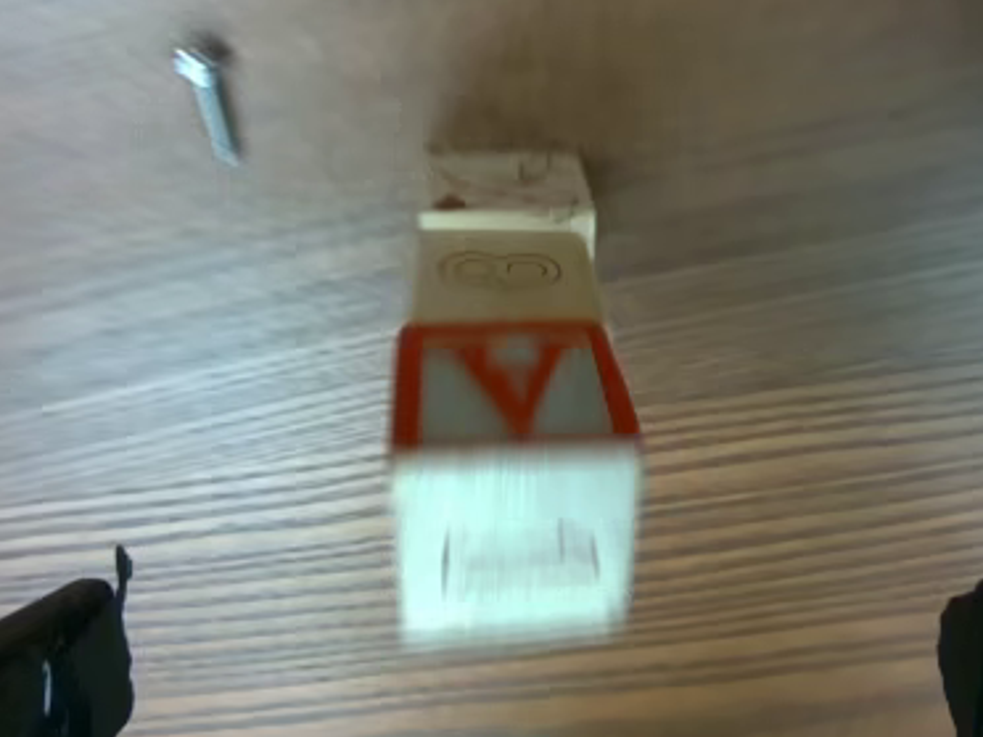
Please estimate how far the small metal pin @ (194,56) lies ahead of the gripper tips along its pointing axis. 9.0 centimeters
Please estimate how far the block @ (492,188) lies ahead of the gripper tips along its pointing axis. 7.9 centimeters
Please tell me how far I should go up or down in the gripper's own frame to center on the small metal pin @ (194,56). up 4.7 centimeters
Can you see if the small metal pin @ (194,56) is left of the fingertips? yes
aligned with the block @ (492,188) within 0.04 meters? yes
